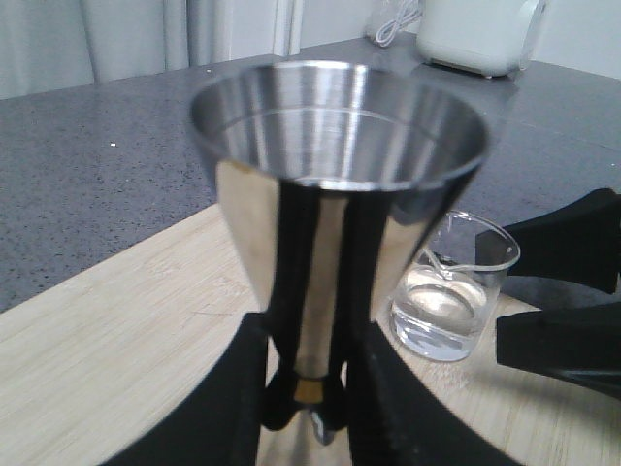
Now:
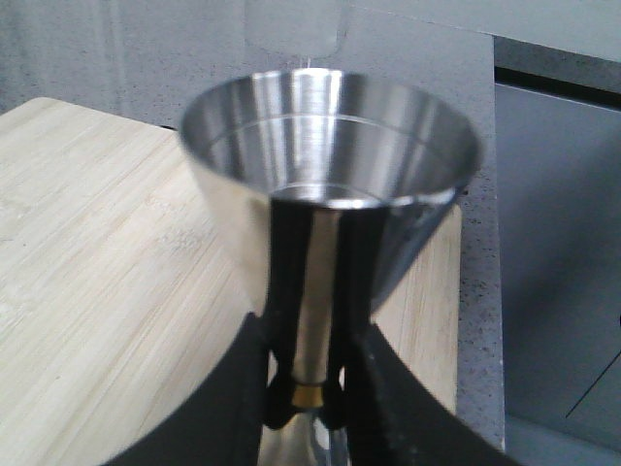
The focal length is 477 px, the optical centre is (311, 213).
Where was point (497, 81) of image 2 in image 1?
out of view
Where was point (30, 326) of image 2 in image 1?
hidden
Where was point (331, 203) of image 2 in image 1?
moved
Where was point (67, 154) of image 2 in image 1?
hidden
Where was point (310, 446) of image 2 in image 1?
moved
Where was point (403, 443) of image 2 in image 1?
on the gripper
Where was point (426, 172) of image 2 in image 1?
moved
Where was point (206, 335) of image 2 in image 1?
hidden
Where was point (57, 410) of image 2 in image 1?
out of view
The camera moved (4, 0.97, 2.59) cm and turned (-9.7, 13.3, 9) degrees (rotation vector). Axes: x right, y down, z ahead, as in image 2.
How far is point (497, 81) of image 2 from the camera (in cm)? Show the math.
In image 1: out of view, so can't triangulate
Depth ~ 66.0 cm
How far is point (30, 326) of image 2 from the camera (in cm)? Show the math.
In image 1: hidden, so can't triangulate
Depth ~ 17.8 cm
